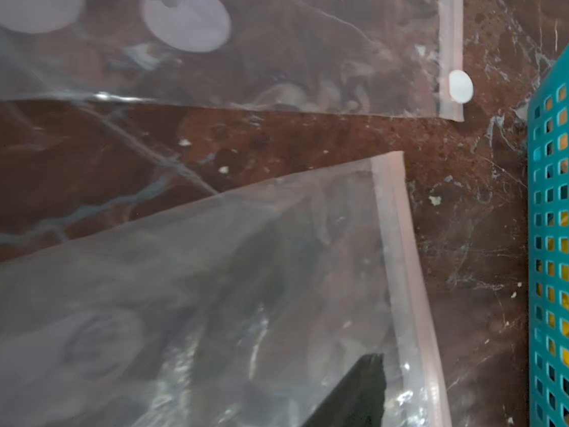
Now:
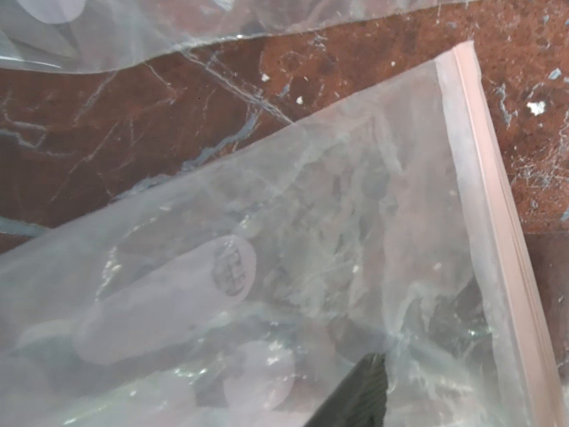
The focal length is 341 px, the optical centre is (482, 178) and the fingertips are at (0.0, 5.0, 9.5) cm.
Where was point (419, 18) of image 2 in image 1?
[352, 120]
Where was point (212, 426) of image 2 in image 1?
out of view
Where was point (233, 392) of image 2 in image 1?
out of view
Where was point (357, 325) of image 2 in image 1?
[259, 388]
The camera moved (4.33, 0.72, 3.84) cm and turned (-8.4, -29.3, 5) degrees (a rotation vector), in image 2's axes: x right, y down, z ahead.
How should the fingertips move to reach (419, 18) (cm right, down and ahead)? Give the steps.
Same point in image 1: (352, 120)
Lens distortion: small
Corrected for the turn = (352, 120) rotated by (8.4, 29.3, -5) degrees = (525, 75)
Shift in x = 525 - 419 = 106 px
Pixels from centre = 525 - 482 = 43 px
Depth = (focal length · move right - pixels from centre · move ahead) / shift = (341 · 4.33 - 43 · 3.84) / 106 = (1476.53 - 165.12) / 106 = 1311.41 / 106 = 12.4 cm
Right of the camera ≈ -2.3 cm
Down from the camera ≈ -5.5 cm
Offset = (right, down, depth) - fingertips = (-2.3, -5.5, 12.4) - (0.0, 5.0, 9.5) = (-2.3, -10.5, 2.9) cm
Between the fingers? no
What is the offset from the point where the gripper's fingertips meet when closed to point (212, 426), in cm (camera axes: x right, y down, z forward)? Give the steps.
Same point in image 1: out of view, so can't triangulate
Depth ≈ 11.8 cm
Right of the camera ≈ -9.4 cm
Down from the camera ≈ 8.1 cm
Offset = (right, down, depth) - fingertips = (-9.4, 8.1, 11.8) - (0.0, 5.0, 9.5) = (-9.4, 3.1, 2.3) cm
Between the fingers? no
